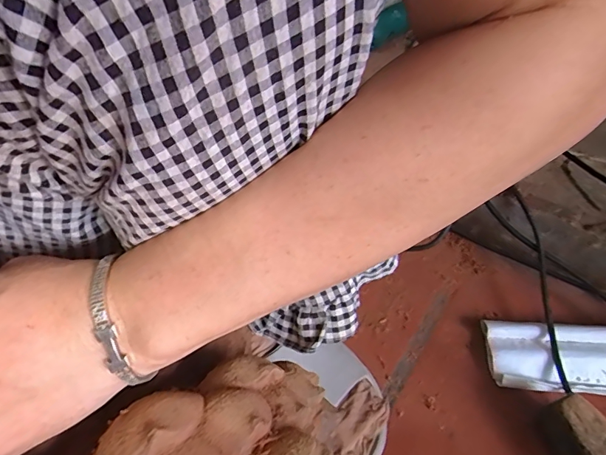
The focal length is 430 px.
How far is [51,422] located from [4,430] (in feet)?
0.051

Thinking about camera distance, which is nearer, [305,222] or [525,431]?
[305,222]

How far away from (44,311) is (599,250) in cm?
55.0

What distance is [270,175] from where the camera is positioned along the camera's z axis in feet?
0.543

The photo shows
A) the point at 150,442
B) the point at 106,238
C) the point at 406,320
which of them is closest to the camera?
the point at 150,442

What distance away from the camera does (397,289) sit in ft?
1.671

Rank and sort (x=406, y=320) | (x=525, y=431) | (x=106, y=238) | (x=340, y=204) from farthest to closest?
(x=406, y=320)
(x=525, y=431)
(x=106, y=238)
(x=340, y=204)

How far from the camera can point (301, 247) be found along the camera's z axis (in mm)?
165

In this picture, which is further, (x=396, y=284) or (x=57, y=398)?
(x=396, y=284)

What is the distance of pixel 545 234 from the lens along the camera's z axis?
507 mm

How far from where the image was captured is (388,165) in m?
0.147

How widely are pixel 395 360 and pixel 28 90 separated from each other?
407 millimetres

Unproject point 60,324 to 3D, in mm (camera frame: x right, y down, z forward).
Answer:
(-98, 39, 182)

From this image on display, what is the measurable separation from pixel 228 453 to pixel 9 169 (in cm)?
14.0

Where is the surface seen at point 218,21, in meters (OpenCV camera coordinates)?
(-0.020, -0.049, 0.104)

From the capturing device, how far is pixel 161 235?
18.2 cm

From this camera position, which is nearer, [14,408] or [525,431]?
[14,408]

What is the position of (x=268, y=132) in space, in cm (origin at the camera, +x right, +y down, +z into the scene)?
(-1.1, -3.2, 14.5)

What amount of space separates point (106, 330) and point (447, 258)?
0.451 m

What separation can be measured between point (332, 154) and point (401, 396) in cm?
34.3

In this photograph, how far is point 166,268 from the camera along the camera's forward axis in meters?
0.177

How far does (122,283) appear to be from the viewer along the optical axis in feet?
0.603

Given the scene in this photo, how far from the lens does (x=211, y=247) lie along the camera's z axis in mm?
172
